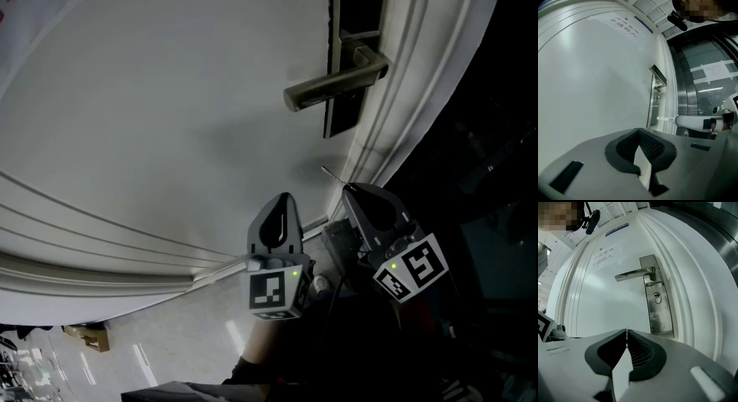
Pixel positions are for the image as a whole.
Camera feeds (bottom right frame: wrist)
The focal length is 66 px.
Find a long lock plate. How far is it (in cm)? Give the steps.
Pixel: (656, 298)
Endpoints: (646, 298), (667, 295)
Span in the image = √((667 - 646)² + (298 - 295)²) = 21 px
True span ≈ 6.6 cm
Distance from the camera = focal length × true span / span in the image = 66 × 6.6 / 21 = 20.7 cm
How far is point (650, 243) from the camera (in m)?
0.283
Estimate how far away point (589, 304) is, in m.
0.328
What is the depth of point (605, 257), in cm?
39.9
